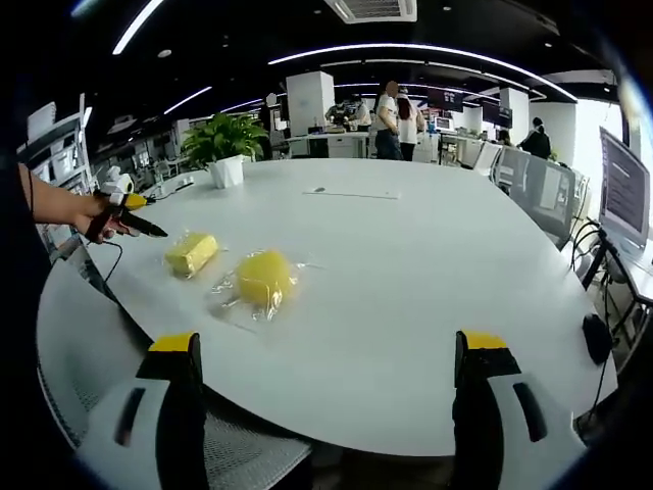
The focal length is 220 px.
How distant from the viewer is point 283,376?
183mm

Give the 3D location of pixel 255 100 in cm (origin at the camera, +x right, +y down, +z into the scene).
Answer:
(-205.7, -399.1, 487.4)

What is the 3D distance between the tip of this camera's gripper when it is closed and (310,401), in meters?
0.101

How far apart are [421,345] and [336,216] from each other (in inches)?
14.24

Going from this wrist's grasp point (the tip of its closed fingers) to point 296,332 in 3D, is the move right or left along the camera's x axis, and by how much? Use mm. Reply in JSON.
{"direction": "left", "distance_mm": 49}

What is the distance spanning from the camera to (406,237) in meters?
0.406

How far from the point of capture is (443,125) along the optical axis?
257.3cm

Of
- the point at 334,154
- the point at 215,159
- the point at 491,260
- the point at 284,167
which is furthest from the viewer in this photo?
the point at 334,154

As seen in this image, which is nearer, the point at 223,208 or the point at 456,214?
the point at 456,214

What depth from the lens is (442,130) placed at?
102.49 inches

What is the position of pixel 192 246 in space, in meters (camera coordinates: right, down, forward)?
(-0.256, 0.009, 0.347)

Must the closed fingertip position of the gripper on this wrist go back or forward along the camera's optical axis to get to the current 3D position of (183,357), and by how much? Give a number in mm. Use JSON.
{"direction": "back", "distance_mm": 54}

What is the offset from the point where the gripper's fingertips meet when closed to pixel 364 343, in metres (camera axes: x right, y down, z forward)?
(0.028, 0.055, 0.086)

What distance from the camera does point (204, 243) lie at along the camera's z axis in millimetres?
363

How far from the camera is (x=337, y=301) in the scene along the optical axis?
0.274 m

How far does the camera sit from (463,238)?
0.387 metres

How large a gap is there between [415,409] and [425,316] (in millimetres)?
121

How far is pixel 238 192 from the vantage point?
0.763 metres

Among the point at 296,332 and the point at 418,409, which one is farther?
the point at 296,332

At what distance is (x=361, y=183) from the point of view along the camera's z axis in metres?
0.745

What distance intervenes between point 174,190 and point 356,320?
124.2cm

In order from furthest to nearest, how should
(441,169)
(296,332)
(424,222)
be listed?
(441,169) > (424,222) > (296,332)

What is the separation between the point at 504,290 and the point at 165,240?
75.9cm

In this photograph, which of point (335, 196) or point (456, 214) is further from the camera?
point (335, 196)

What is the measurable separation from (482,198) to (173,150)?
702.8 centimetres

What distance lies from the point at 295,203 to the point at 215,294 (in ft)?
1.225

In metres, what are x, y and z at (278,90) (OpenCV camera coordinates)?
(-1.392, -4.184, 4.755)
